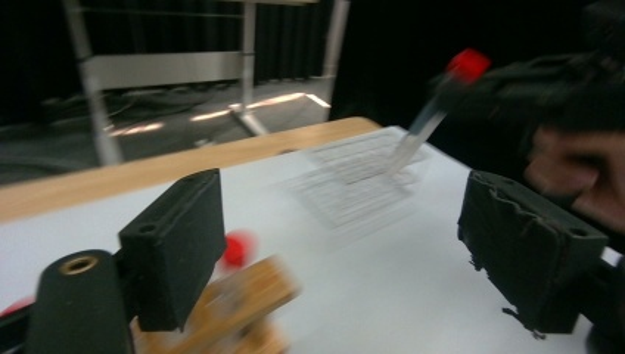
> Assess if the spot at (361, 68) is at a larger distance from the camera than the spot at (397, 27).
yes
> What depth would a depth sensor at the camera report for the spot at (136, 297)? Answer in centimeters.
7.2
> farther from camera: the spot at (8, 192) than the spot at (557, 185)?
yes
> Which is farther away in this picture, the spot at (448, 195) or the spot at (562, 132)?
spot at (448, 195)
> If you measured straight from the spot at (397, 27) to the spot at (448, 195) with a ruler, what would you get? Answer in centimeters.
106.8
